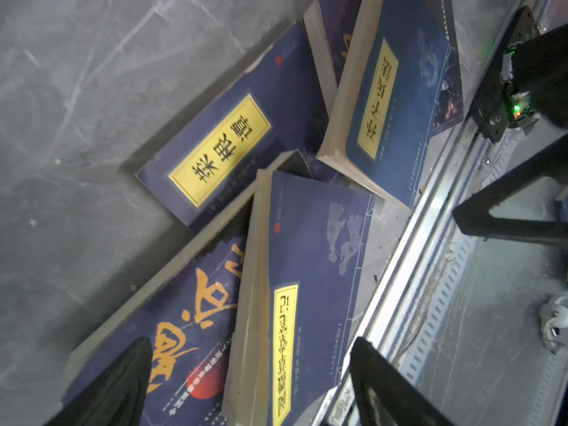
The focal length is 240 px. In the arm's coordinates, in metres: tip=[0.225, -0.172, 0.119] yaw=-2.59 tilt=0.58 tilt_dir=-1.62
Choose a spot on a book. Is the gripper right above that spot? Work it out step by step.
Book: pixel (267, 117)
Going straight down, the gripper lands at: (210, 291)
Gap right in the image ~ 0.050 m
Gap up in the image ~ 0.128 m
Image right, in the arm's axes = (cos(yaw), sin(yaw)) = (cos(-2.59), sin(-2.59)) = (-0.852, -0.524)
Image up, in the arm's axes = (-sin(yaw), cos(yaw)) = (0.524, -0.852)
Move = gap right * image right + gap up * image up = 0.050 * (-0.852, -0.524) + 0.128 * (0.524, -0.852) = (0.024, -0.135) m
New position = tip + move = (0.225, -0.172) + (0.024, -0.135) = (0.249, -0.307) m
Length of the move = sqrt(0.024**2 + (-0.135)**2) = 0.137 m
Lined up (within 0.02 m)? 0.137 >= 0.02, so no
